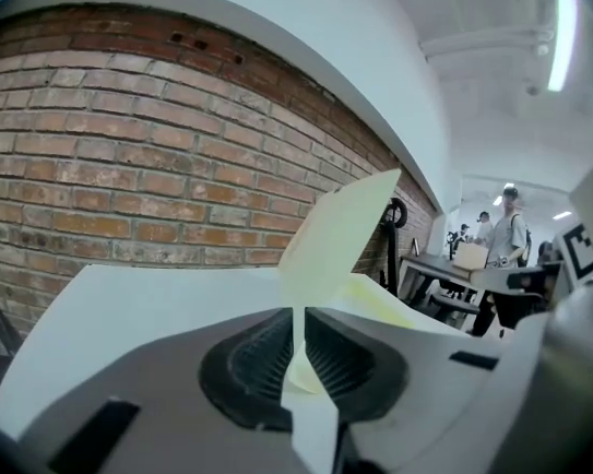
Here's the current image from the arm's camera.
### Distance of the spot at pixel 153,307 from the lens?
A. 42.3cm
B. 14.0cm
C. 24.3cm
C. 24.3cm

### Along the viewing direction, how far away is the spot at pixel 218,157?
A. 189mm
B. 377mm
B. 377mm

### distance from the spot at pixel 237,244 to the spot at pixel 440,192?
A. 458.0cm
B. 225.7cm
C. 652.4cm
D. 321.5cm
B. 225.7cm

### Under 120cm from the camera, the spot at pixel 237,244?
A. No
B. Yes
B. Yes

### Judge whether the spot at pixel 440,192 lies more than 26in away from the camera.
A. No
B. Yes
B. Yes

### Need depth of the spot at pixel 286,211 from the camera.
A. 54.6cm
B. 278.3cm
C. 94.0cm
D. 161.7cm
A. 54.6cm

